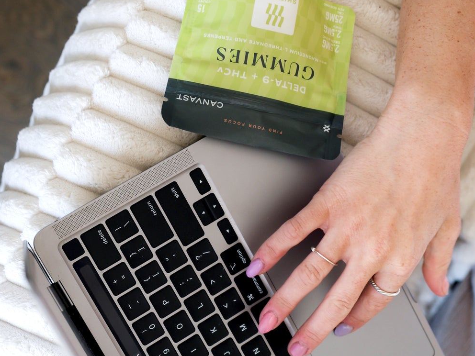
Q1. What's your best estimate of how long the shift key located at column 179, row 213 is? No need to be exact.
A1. 4 centimeters.

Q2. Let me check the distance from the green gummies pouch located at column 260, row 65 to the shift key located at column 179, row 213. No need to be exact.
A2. 12 centimeters.

